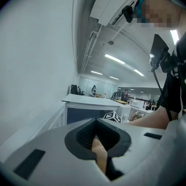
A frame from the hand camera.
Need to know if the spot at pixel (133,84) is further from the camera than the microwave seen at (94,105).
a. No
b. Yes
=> b
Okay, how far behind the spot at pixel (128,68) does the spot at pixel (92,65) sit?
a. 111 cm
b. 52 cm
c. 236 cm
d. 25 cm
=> a
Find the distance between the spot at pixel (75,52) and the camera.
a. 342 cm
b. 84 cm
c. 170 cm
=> c
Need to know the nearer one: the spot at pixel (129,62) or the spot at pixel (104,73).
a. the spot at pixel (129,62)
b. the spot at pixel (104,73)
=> a
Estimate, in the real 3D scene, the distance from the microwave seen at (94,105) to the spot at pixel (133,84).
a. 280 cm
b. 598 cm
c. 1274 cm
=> b
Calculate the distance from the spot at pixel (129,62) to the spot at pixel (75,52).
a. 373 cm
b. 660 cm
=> a
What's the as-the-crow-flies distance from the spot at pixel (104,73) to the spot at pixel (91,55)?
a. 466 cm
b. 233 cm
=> b
